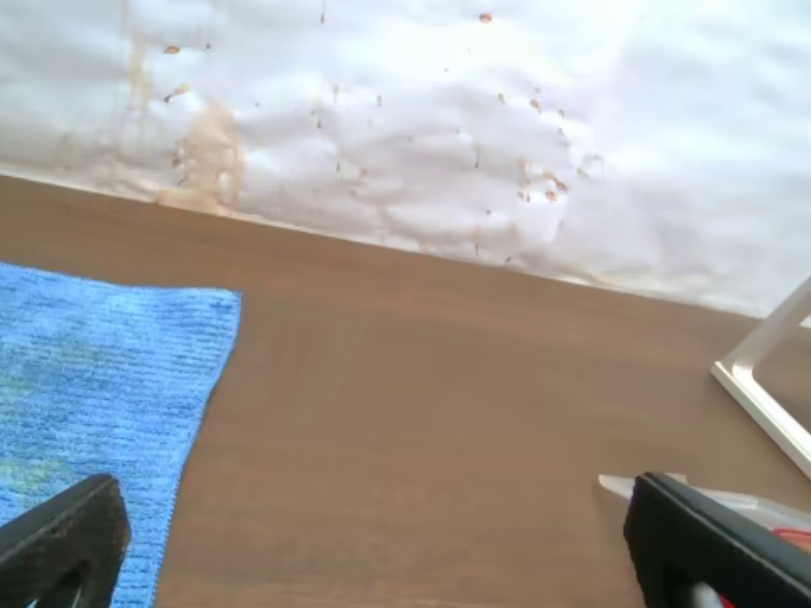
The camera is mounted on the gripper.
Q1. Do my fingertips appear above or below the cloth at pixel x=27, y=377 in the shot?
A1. below

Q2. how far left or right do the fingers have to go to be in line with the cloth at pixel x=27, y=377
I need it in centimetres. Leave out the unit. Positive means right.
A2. -21.8

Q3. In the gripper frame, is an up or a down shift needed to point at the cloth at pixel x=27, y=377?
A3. down

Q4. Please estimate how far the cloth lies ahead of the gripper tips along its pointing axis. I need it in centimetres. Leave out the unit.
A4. 19.4

